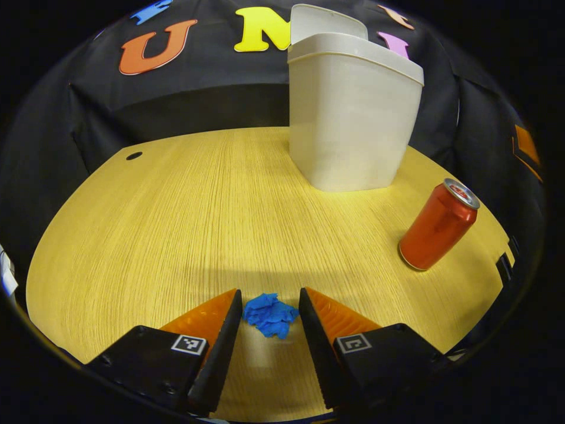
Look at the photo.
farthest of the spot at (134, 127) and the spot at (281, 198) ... The spot at (134, 127)
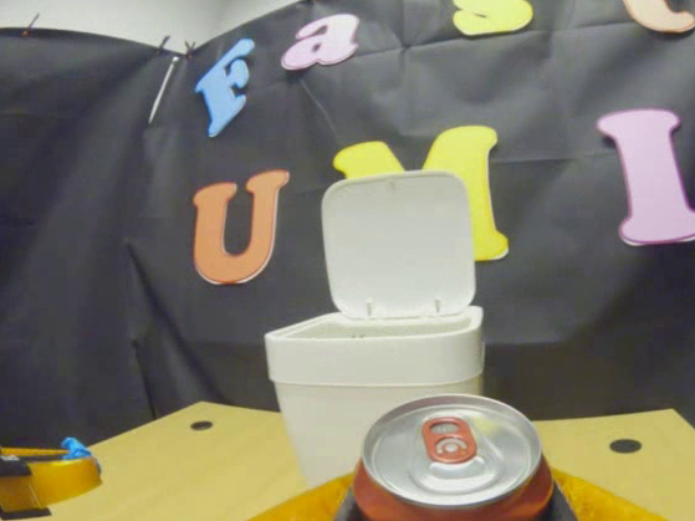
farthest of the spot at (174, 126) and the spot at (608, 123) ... The spot at (174, 126)
